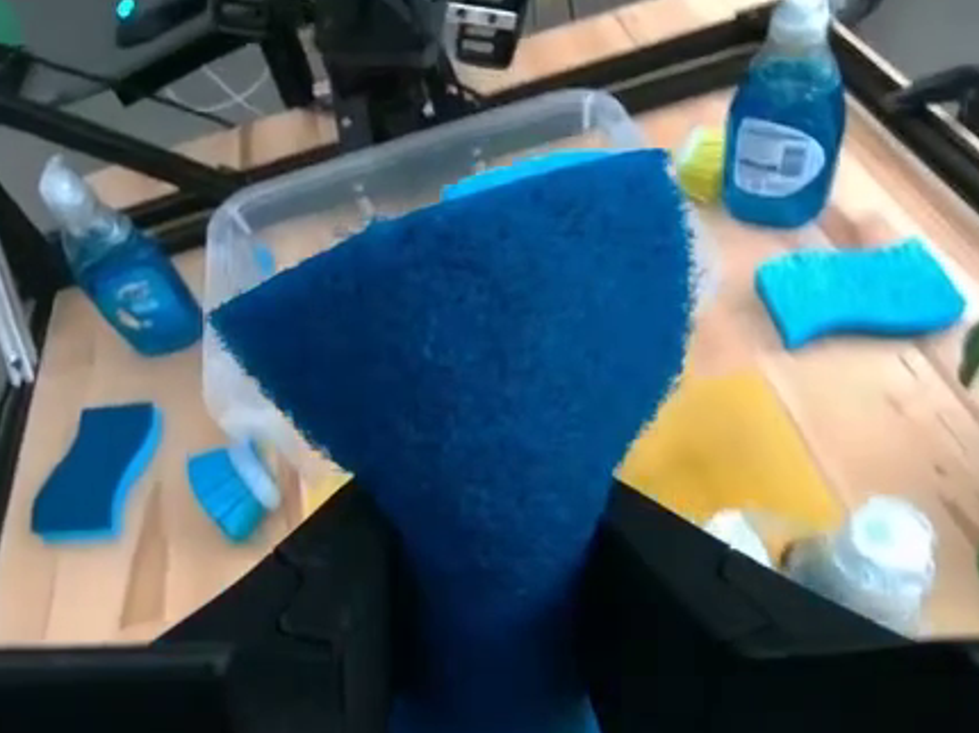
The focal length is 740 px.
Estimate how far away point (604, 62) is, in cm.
69.5
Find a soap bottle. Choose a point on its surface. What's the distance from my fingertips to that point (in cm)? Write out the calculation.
Where the fingertips would meet: pixel (489, 483), depth ≈ 10.9 cm
Soap bottle: pixel (791, 108), depth ≈ 46.3 cm
Forward = object depth - fingertip depth = 46.3 - 10.9 = 35.4 cm
Right of the fingertips ≈ 22.5 cm
Down from the fingertips ≈ -17.7 cm
Distance = √(forward² + right² + down²) = √(35.4² + 22.5² + (-17.7)²) = 45.5 cm
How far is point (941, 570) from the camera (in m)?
0.369
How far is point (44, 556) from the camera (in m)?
0.508
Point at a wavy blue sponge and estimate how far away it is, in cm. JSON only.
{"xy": [461, 347], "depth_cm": 7.1}
